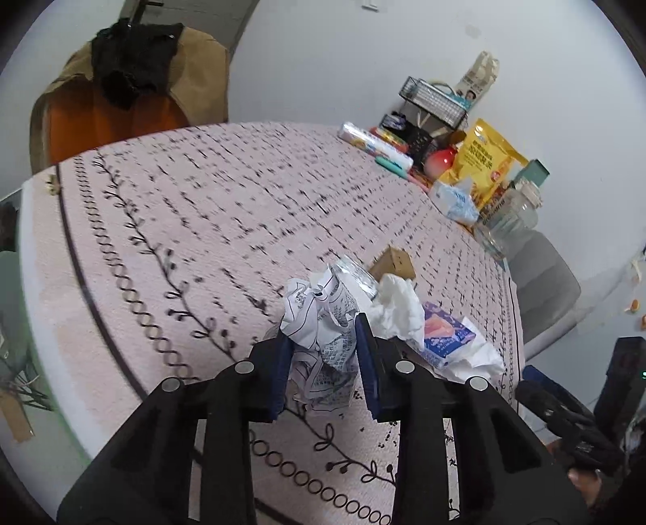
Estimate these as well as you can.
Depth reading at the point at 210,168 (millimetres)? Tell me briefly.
Around 265 mm.

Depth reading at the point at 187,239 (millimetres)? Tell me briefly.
Around 187 mm.

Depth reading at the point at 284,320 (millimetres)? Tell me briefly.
Around 103 mm.

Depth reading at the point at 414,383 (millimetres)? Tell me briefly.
Around 67 mm.

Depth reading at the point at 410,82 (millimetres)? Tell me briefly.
Around 719 mm.

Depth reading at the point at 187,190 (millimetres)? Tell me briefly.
Around 224 mm.

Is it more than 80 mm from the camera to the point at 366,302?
Yes.

